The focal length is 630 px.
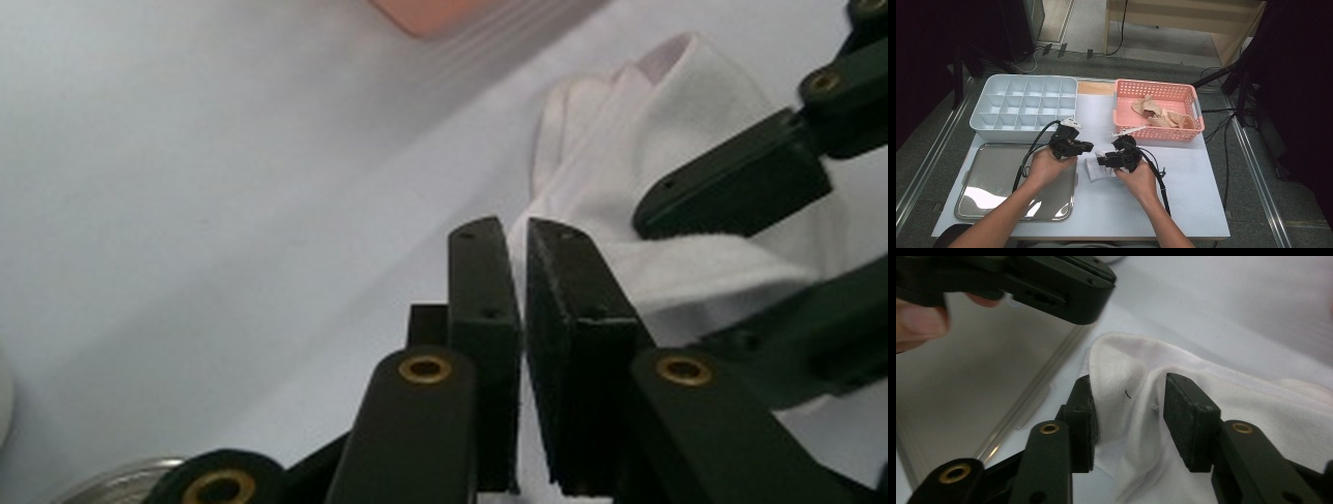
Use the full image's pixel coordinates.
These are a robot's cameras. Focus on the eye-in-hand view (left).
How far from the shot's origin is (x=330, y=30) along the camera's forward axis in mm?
203

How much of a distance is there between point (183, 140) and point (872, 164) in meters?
0.24

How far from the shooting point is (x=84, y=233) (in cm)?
15.6

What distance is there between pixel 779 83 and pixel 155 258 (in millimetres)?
232

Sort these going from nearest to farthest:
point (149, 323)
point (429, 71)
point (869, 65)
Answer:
point (869, 65)
point (149, 323)
point (429, 71)

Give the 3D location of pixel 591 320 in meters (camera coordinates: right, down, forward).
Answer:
(0.016, 0.007, 0.066)

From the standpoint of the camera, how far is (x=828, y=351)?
0.10 metres

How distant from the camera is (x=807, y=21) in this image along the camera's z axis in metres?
0.27

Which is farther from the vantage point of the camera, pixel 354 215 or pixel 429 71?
pixel 429 71

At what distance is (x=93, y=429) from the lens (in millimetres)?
137

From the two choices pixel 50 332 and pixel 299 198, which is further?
pixel 299 198

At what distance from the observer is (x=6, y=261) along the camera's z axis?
148 millimetres

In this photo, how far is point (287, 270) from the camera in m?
0.16

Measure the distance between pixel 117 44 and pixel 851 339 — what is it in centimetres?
19.4

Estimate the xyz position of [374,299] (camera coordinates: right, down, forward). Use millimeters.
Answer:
(-18, 13, 167)

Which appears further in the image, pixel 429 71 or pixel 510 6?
pixel 510 6

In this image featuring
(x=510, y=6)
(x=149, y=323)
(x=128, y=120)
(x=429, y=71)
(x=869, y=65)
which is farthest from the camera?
(x=510, y=6)

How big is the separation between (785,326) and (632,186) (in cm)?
7.2

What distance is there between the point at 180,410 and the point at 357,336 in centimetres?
4.4

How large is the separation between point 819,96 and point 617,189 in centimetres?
5.1

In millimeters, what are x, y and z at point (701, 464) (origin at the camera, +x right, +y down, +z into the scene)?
(21, 17, 49)

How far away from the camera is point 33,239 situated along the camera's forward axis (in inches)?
5.99

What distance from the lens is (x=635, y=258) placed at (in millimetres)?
139
